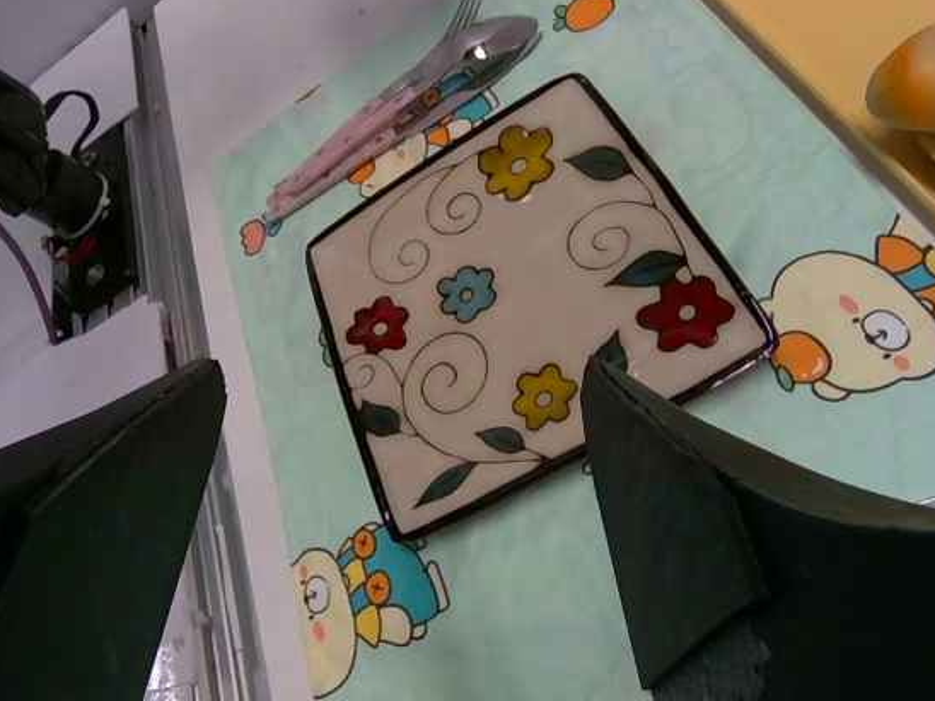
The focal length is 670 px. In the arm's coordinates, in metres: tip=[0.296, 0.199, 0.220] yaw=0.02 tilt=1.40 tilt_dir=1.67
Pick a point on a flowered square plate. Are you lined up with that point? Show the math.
Flowered square plate: at (538, 249)
Where the gripper would land if it went straight down: (603, 522)
Offset right in the image ≈ -0.017 m
Offset up in the image ≈ 0.147 m
Image right, in the arm's axes = (cos(yaw), sin(yaw)) = (cos(0.02), sin(0.02)) = (1.000, 0.020)
Image up, in the arm's axes = (-sin(yaw), cos(yaw)) = (-0.020, 1.000)
Move = offset right · image right + offset up · image up = -0.017 · (1.000, 0.020) + 0.147 · (-0.020, 1.000) = (-0.020, 0.147) m
Goal = tip + move = (0.296, 0.199) + (-0.020, 0.147) = (0.276, 0.346) m
Distance to move = √((-0.020)² + 0.147²) = 0.148 m
Lined up (within 0.02 m)? 0.148 ≥ 0.02, so no
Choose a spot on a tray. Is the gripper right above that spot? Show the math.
Tray: at (823, 14)
Where the gripper would land if it went straight down: (603, 522)
Offset right in the image ≈ 0.152 m
Offset up in the image ≈ 0.251 m
Image right, in the arm's axes = (cos(yaw), sin(yaw)) = (cos(0.02), sin(0.02)) = (1.000, 0.020)
Image up, in the arm's axes = (-sin(yaw), cos(yaw)) = (-0.020, 1.000)
Move = offset right · image right + offset up · image up = 0.152 · (1.000, 0.020) + 0.251 · (-0.020, 1.000) = (0.147, 0.254) m
Goal = tip + move = (0.296, 0.199) + (0.147, 0.254) = (0.443, 0.453) m
Distance to move = √(0.147² + 0.254²) = 0.293 m
Lined up (within 0.02 m)? 0.293 ≥ 0.02, so no
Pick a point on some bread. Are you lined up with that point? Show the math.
Bread: at (920, 91)
Where the gripper would land if it went straight down: (603, 522)
Offset right in the image ≈ 0.161 m
Offset up in the image ≈ 0.149 m
Image right, in the arm's axes = (cos(yaw), sin(yaw)) = (cos(0.02), sin(0.02)) = (1.000, 0.020)
Image up, in the arm's axes = (-sin(yaw), cos(yaw)) = (-0.020, 1.000)
Move = offset right · image right + offset up · image up = 0.161 · (1.000, 0.020) + 0.149 · (-0.020, 1.000) = (0.158, 0.152) m
Goal = tip + move = (0.296, 0.199) + (0.158, 0.152) = (0.454, 0.351) m
Distance to move = √(0.158² + 0.152²) = 0.219 m
Lined up (within 0.02 m)? 0.219 ≥ 0.02, so no
